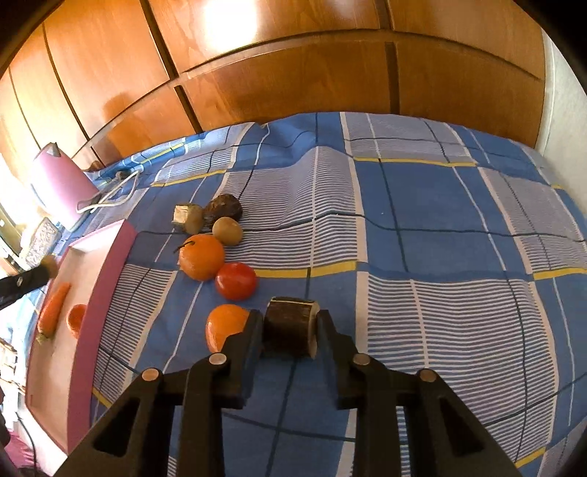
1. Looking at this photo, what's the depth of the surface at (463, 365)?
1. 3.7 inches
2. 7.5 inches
1. 3.7 inches
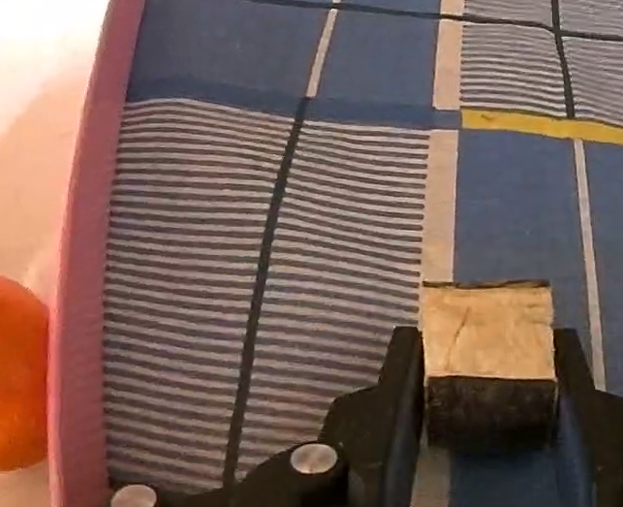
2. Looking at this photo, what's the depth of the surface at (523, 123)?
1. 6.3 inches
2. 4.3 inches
1. 6.3 inches
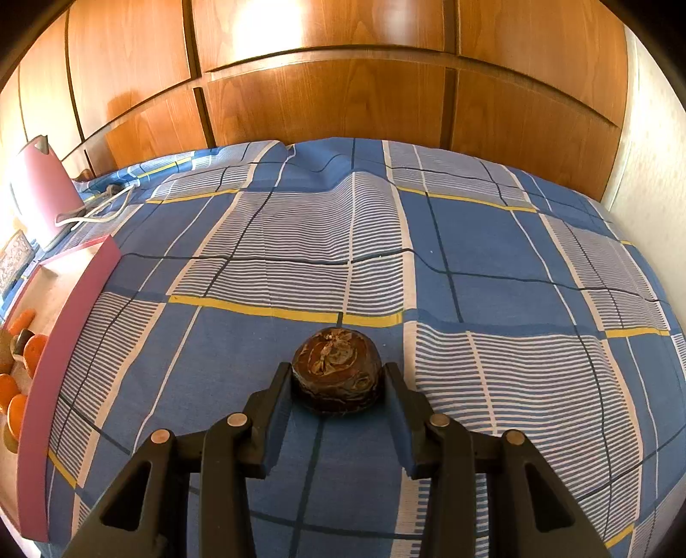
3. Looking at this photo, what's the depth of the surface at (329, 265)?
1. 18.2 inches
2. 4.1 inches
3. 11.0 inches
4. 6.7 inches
4. 6.7 inches
